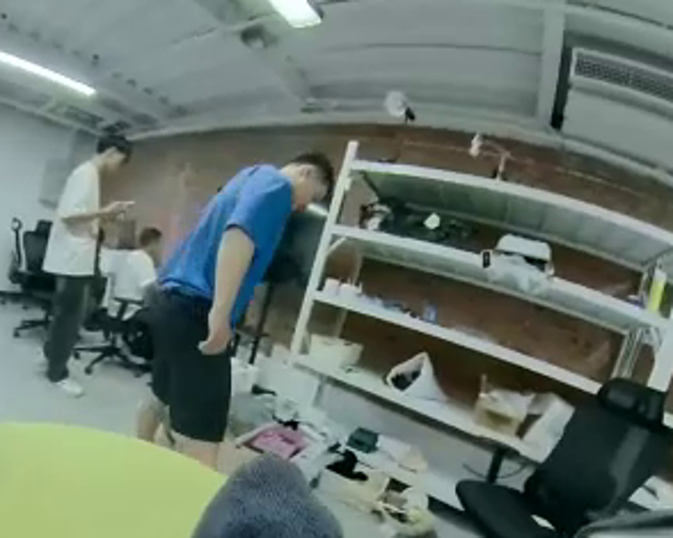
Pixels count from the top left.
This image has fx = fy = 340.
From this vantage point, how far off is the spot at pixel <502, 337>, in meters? 2.43 m.
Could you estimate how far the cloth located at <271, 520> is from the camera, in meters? 0.08 m.
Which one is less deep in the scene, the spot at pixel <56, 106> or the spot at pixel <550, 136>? The spot at pixel <550, 136>.
